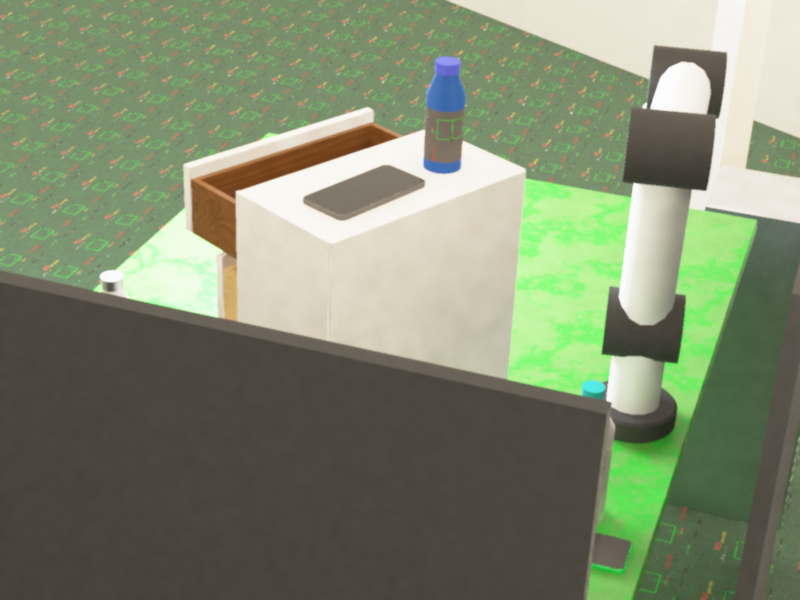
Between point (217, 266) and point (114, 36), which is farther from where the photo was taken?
point (114, 36)

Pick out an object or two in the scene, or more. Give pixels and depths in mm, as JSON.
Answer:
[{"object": "bottle", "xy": [444, 119], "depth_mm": 1834}]

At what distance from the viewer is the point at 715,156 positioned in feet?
12.996

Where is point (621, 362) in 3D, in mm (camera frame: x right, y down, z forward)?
(325, 92, 2237)

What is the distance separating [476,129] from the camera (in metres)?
5.324

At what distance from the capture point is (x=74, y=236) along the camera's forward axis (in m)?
4.495

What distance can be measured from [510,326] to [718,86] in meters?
0.564

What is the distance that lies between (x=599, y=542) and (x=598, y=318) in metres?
0.624

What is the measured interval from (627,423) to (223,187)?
723 mm

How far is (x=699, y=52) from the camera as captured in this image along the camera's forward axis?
7.570 ft

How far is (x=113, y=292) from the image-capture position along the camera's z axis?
6.550 ft

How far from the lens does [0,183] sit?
479.1cm

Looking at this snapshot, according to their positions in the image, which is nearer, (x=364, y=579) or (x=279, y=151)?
(x=364, y=579)

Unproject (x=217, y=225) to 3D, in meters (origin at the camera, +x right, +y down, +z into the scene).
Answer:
(-0.224, -0.092, 1.873)

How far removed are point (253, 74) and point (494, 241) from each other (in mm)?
3936

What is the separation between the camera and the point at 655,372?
2237 millimetres

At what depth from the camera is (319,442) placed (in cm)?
137.9

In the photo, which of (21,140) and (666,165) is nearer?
(666,165)
